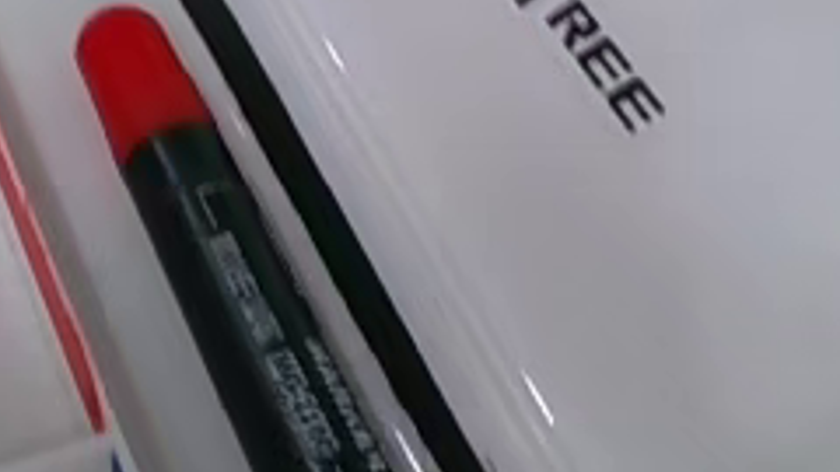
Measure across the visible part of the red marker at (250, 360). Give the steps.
Physical span ≈ 1.7 cm
Edges: (210, 380), (317, 327)
Span in pixels = √((317 - 210)² + (380 - 327)²) = 119 px
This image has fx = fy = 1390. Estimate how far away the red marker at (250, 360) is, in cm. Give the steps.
Depth = focal length × physical span / span in pixels = 1390 × 1.7 / 119 = 19.9 cm
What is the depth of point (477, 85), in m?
0.214
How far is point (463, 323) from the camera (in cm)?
21.3
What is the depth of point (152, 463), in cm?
20.5
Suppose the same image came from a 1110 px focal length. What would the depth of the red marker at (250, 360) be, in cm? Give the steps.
Depth = focal length × physical span / span in pixels = 1110 × 1.7 / 119 = 15.9 cm
